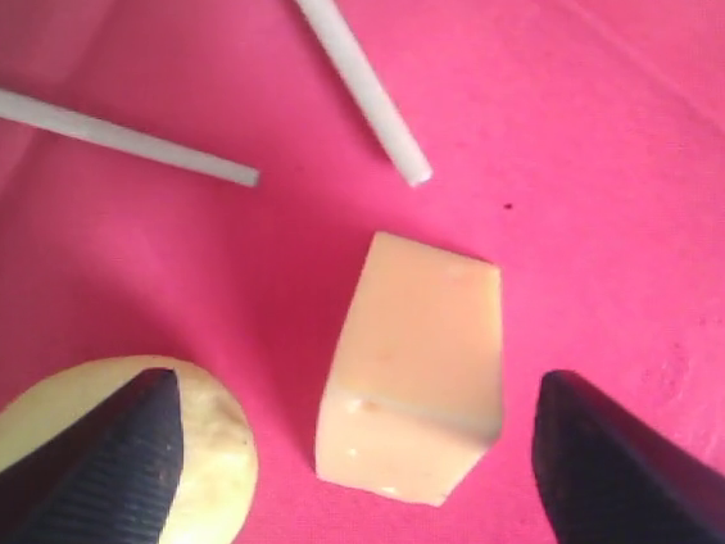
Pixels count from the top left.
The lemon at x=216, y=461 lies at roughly 141 mm from the camera.
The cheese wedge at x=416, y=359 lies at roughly 126 mm from the camera.
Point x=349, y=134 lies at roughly 149 mm from the camera.
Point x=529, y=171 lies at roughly 148 mm from the camera.
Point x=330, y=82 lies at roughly 146 mm from the camera.
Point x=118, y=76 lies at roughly 150 mm from the camera.
